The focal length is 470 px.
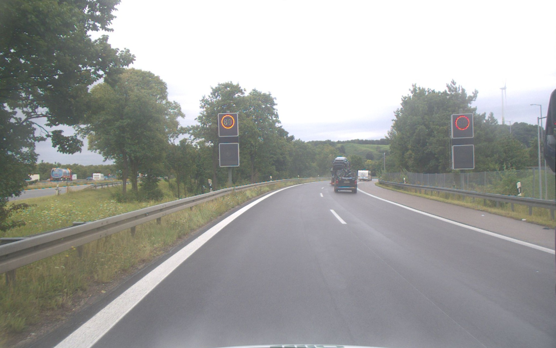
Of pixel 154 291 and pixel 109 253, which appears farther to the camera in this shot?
pixel 109 253

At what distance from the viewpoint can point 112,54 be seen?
9.50m

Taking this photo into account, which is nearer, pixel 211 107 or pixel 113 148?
pixel 113 148

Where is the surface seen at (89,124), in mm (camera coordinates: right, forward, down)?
(-5126, 12384, -1177)

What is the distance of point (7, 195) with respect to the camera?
352 inches

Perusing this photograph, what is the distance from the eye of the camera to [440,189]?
33166 millimetres

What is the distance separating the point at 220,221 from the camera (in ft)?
49.3

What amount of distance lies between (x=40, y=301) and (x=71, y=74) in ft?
20.4

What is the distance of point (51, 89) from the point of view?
401 inches

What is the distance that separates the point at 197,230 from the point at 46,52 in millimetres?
5697

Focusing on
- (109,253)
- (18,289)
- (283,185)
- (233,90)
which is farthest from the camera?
(283,185)

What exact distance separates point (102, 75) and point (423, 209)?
1589 centimetres

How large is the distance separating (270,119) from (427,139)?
22964mm

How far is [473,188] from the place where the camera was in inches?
1166

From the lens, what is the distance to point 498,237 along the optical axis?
12.2 metres

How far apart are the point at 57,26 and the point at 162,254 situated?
4.38m

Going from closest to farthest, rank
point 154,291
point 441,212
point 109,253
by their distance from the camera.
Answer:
1. point 154,291
2. point 109,253
3. point 441,212

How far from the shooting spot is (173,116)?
50225 millimetres

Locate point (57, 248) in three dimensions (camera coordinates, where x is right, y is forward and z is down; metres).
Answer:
(-2.96, 6.15, 0.97)

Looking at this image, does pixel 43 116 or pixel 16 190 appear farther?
pixel 43 116

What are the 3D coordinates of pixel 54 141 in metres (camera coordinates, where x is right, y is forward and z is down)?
(-5.58, 11.46, -0.68)

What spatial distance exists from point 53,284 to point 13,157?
5.04m

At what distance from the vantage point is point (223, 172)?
38.7 meters
